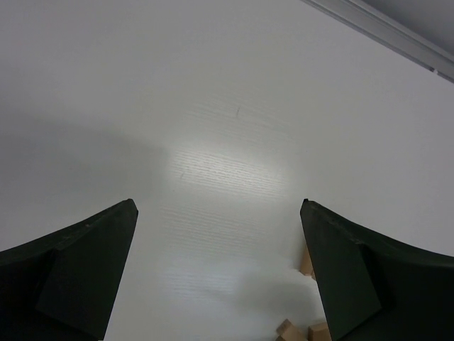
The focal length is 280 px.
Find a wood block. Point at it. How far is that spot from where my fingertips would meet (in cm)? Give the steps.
Where the fingertips would meet: at (217, 205), depth ≈ 14.9 cm
Wood block: at (306, 269), depth ≈ 42.8 cm
Ahead = object depth - fingertip depth = 42.8 - 14.9 = 27.9 cm
Right of the fingertips ≈ 12.6 cm
Down from the fingertips ≈ 13.4 cm
Total distance = √(ahead² + right² + down²) = √(27.9² + 12.6² + 13.4²) = 33.4 cm
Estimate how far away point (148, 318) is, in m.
0.36
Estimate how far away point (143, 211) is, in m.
0.34
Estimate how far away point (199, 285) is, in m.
0.38
